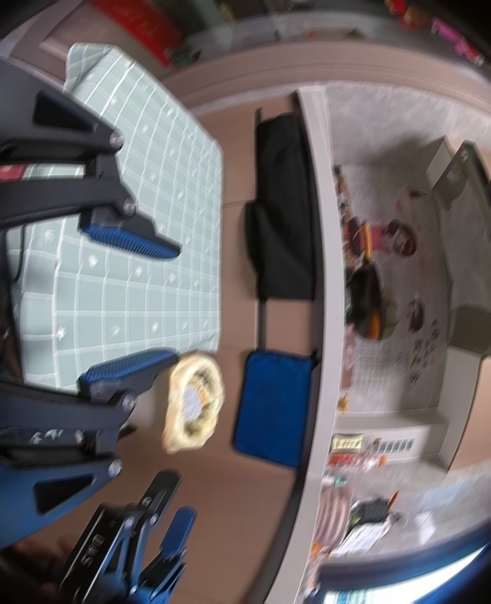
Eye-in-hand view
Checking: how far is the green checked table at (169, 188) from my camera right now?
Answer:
approx. 43.0 cm
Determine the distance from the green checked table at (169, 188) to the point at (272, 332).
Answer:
approx. 44.6 cm
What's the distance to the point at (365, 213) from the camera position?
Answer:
approx. 103.6 cm
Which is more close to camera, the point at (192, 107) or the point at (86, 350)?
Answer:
the point at (86, 350)
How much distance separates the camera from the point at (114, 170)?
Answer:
approx. 6.9 cm
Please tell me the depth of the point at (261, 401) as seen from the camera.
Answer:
approx. 62.6 cm
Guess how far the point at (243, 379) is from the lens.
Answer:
approx. 65.6 cm
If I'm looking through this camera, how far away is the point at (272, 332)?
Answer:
approx. 63.1 cm
